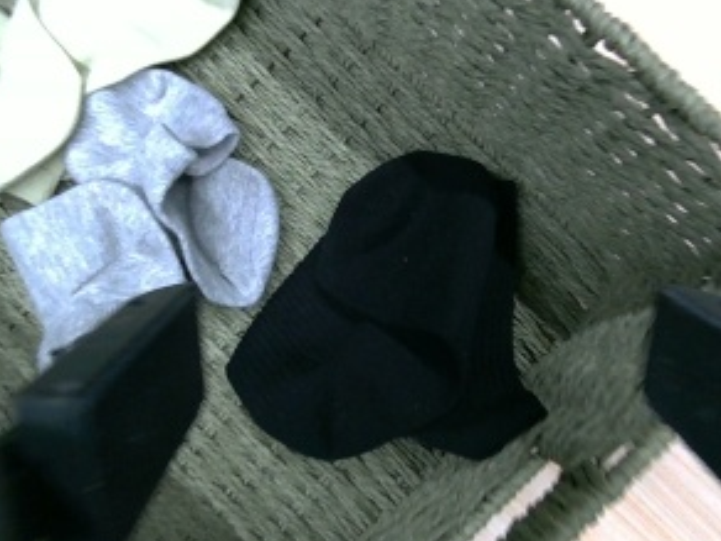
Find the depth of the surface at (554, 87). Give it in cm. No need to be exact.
17 centimetres
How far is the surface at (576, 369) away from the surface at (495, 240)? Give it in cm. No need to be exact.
7 centimetres
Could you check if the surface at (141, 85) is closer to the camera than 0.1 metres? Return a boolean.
False
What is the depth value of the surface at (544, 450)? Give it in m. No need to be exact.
0.16 metres
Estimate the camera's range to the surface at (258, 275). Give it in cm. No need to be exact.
24 centimetres
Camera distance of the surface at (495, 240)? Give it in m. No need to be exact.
0.24 metres
